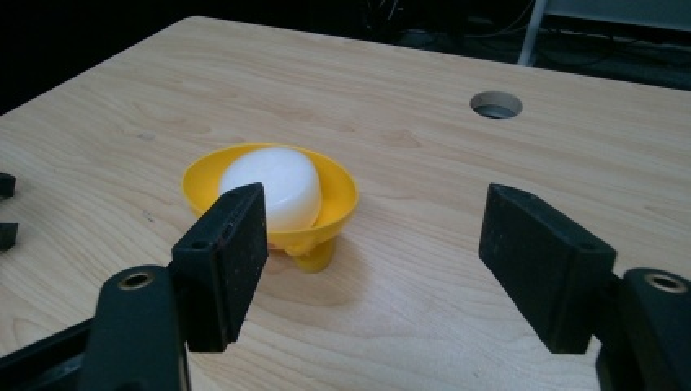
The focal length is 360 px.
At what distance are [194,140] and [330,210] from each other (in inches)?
8.14

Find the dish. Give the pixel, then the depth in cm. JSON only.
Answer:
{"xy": [334, 202], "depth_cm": 23.9}

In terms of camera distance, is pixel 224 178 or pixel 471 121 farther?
pixel 471 121

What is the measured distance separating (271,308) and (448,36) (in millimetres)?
1813

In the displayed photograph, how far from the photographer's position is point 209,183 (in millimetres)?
254

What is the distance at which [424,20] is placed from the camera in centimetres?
175.1

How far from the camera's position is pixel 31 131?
0.419 m

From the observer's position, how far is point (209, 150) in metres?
0.354

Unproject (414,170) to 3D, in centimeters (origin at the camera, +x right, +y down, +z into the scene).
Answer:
(6.0, -2.1, 30.5)

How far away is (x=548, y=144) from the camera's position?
1.016 feet

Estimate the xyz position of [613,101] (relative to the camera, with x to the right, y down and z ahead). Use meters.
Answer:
(0.260, -0.091, 0.340)

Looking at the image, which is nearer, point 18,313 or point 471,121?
point 18,313

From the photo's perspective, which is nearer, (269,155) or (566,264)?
(566,264)

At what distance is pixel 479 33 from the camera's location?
1746 millimetres

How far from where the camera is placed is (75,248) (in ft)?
0.941

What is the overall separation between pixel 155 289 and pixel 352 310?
0.584 feet

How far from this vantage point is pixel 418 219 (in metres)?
0.269

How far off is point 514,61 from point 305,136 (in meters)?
1.548
